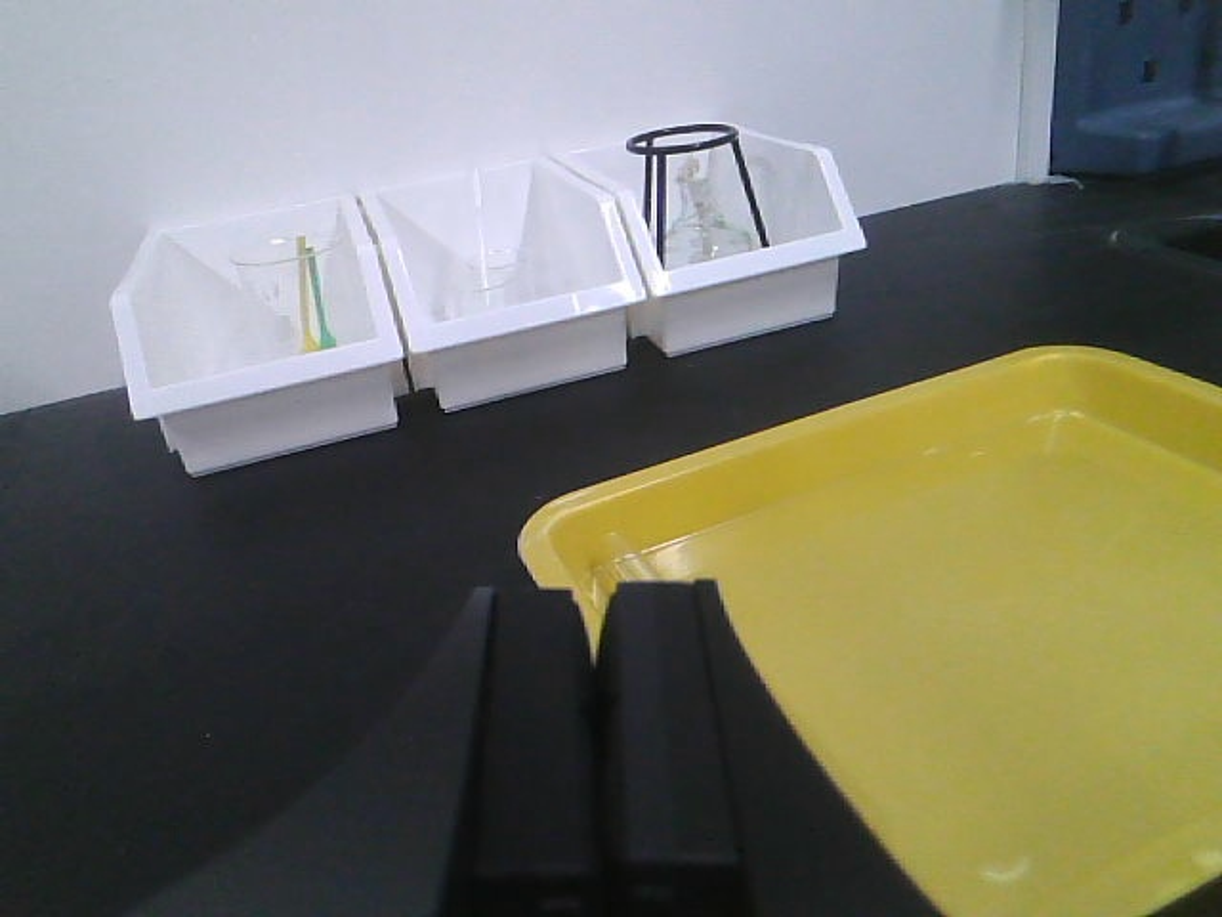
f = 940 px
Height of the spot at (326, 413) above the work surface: 2.3 cm
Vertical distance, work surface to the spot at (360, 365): 5.6 cm
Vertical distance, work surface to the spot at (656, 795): 19.4 cm
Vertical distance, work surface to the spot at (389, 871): 20.3 cm
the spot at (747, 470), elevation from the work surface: 2.5 cm
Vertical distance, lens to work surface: 25.7 cm
